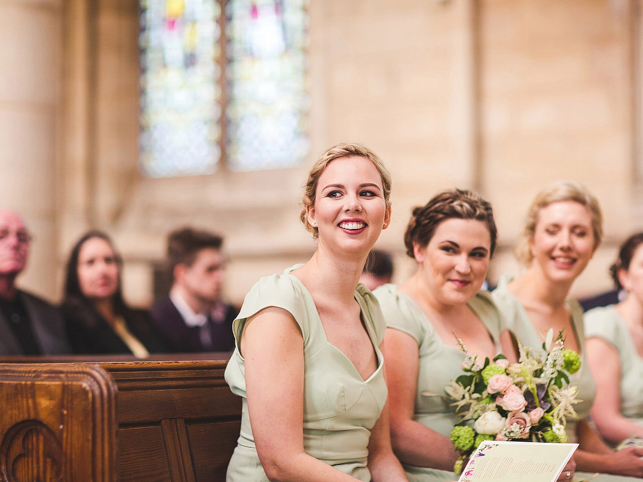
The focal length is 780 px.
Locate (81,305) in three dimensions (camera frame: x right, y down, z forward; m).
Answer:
(-1.49, 0.40, 4.86)

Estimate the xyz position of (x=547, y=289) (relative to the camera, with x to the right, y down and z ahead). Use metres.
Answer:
(0.97, 0.21, 3.33)

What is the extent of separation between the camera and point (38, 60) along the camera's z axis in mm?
8093

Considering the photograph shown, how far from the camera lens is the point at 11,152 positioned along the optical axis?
792 cm

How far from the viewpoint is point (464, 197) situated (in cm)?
282

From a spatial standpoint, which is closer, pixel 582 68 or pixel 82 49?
pixel 582 68

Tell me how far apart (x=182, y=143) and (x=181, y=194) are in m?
0.70

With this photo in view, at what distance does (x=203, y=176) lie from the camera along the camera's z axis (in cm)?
927

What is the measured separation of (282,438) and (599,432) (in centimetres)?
207

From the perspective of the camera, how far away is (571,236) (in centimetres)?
328

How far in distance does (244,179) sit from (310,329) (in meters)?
6.91

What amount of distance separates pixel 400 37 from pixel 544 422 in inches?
240

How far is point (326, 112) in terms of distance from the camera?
8.25 meters

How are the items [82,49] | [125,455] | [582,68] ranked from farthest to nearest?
[82,49] > [582,68] > [125,455]

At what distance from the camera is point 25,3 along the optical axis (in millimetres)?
8095

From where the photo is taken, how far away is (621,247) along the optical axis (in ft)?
13.1

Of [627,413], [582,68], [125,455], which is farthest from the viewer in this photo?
[582,68]

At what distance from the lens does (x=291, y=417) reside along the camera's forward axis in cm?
210

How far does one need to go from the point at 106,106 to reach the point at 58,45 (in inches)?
49.2

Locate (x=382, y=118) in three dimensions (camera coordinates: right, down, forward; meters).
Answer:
(0.63, -1.25, 8.00)

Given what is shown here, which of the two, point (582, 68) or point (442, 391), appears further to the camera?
point (582, 68)

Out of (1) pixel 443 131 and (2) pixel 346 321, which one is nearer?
(2) pixel 346 321

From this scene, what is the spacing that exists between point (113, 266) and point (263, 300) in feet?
10.2
